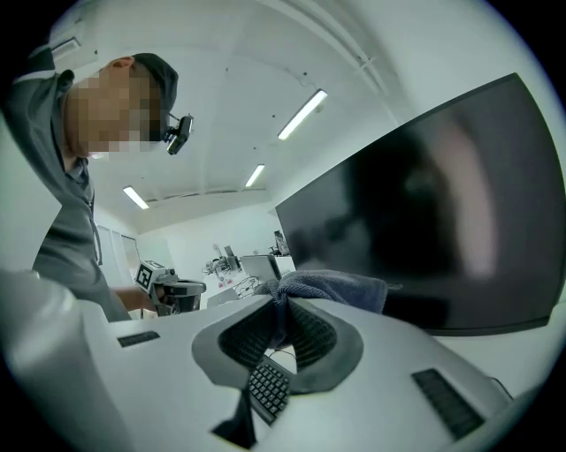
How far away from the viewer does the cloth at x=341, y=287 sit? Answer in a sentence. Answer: It's 0.10 metres away.
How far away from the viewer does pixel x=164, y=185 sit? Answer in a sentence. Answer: It's 2.84 metres away.
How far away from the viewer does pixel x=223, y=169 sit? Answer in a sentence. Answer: It's 3.29 metres away.
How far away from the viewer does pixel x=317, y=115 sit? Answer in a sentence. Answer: It's 2.22 metres away.
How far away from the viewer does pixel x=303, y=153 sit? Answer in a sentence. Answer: It's 3.19 metres away.
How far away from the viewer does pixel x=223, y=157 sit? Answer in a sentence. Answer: It's 2.83 metres away.
